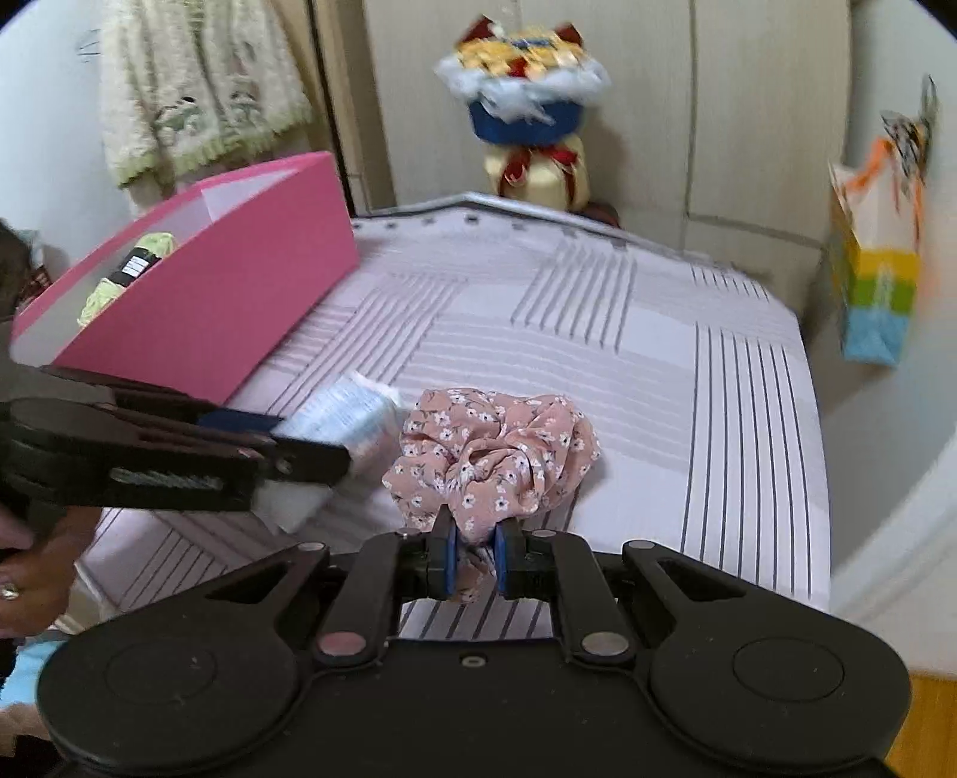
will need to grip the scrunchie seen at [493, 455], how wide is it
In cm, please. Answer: Approx. 6.9cm.
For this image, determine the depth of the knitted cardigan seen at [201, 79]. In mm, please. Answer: Approx. 691mm.
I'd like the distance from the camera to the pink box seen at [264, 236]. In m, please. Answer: Approx. 0.275m.
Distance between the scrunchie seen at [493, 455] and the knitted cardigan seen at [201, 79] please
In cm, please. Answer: Approx. 118.8cm.
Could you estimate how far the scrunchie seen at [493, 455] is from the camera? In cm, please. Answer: Approx. 14.2cm.
